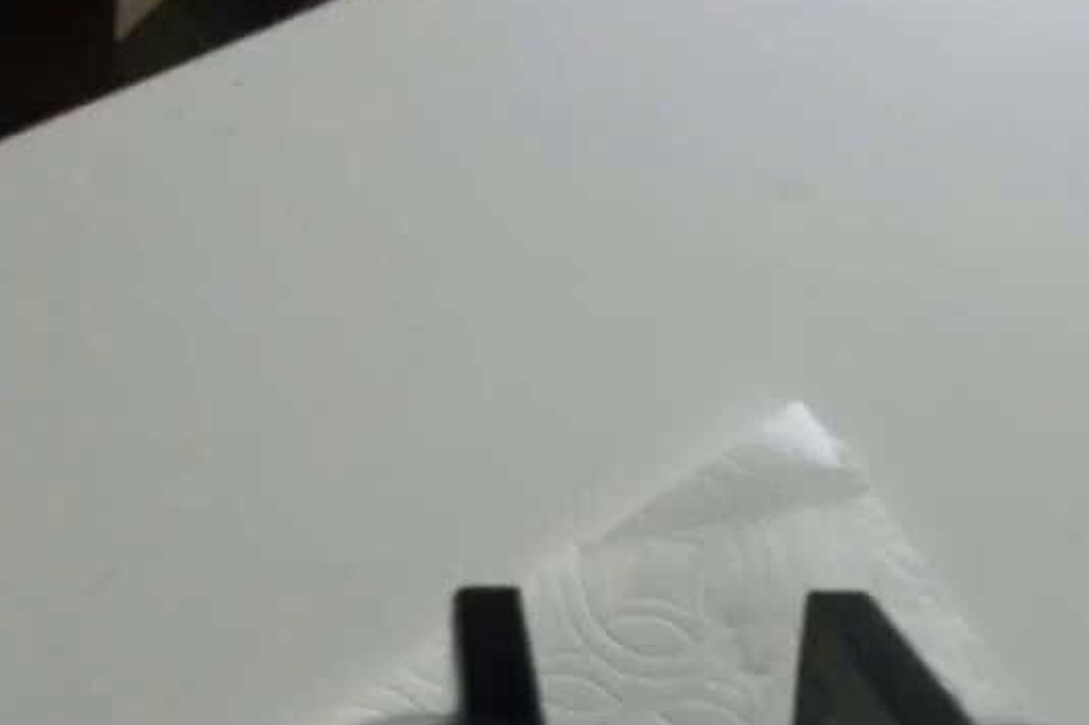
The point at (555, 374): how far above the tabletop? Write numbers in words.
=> Zero centimetres.
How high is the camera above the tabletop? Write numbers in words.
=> Thirty-eight centimetres.
